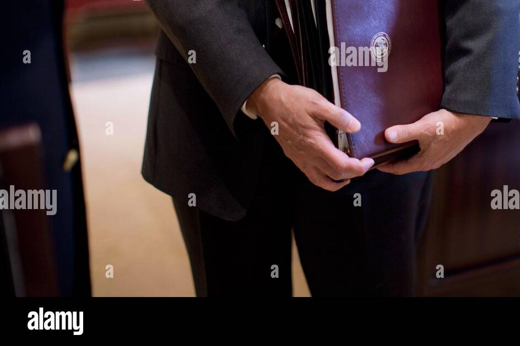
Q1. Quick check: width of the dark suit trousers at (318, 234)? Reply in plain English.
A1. I'd put it at 0.39 m.

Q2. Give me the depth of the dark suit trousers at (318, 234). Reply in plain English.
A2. Somewhere near 1.77 m.

